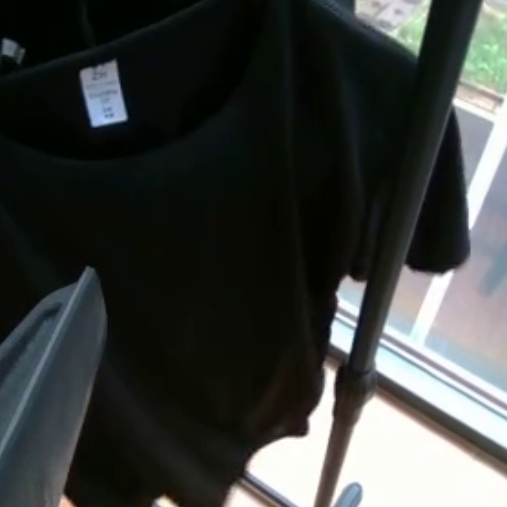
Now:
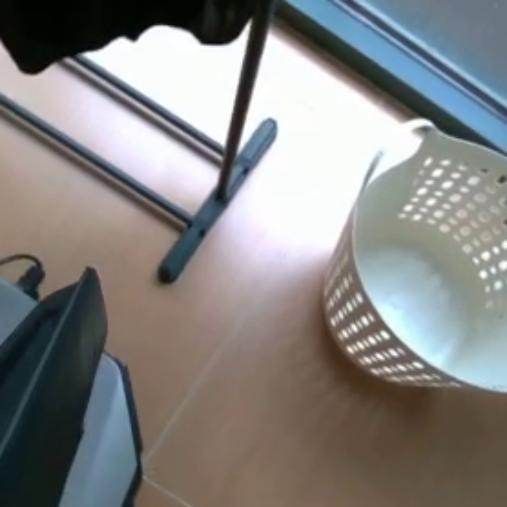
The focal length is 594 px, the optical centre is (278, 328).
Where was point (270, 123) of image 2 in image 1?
[356, 487]
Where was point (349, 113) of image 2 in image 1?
[436, 472]
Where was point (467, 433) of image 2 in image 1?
out of view
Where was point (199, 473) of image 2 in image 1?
out of view
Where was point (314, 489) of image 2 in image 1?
out of view
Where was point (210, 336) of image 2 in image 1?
out of view
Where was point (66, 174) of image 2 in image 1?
out of view
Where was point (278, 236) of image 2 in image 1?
out of view
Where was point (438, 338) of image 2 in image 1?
out of view
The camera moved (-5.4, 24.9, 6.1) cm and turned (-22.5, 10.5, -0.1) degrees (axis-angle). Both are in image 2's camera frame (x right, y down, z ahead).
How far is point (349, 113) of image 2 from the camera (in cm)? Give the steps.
Match in image 1: (436, 472)
Lens distortion: small
Without the rotation = (436, 472) rotated by (22.5, -10.5, 0.1) degrees = (321, 234)
Disparity in y = 234 − 113 = 121 px
Pixels from centre = 234 − 328 = -94 px
Depth = (focal length × move down − pixels from centre × move ahead) ÷ disparity = (594 × 24.9 − (-94) × 6.1) ÷ 121 = (14790.6 − (-573.4)) ÷ 121 = 15364 ÷ 121 = 127.0 cm
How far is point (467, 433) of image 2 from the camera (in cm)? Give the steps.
Match in image 1: out of view, so can't triangulate
Depth by eye ≈ 123.2 cm
